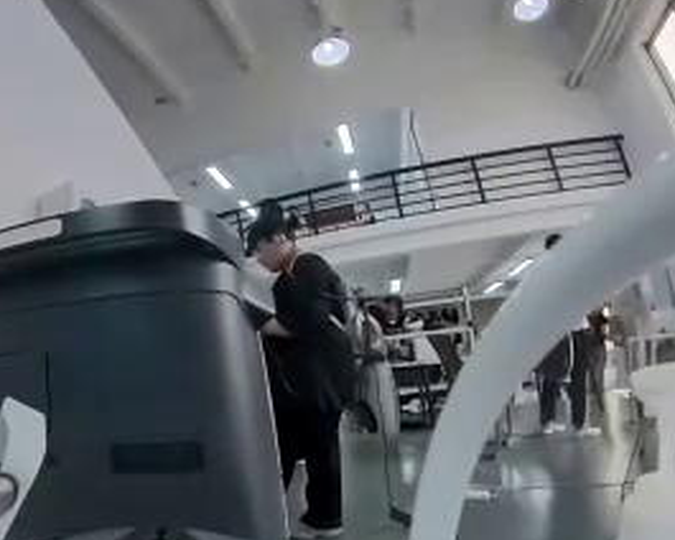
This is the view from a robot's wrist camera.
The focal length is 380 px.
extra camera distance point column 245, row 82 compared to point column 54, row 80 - 3.78 m
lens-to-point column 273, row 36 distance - 5.38 m
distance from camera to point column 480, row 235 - 5.57 m
